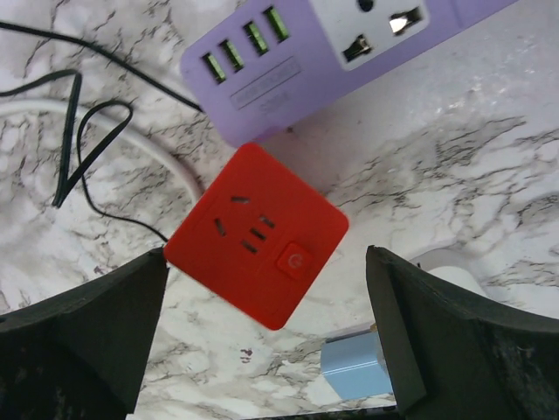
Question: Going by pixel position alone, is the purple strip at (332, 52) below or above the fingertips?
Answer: In the camera image, the purple strip at (332, 52) is above the fingertips.

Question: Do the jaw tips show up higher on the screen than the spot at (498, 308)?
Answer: Yes.

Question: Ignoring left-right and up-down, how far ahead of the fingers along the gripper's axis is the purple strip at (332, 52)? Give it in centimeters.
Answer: Around 5.0 centimeters to go.

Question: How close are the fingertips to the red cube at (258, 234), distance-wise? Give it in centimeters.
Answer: The red cube at (258, 234) is 1.5 centimeters away.

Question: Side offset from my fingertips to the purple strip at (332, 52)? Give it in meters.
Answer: Around 0.025 meters to the right.

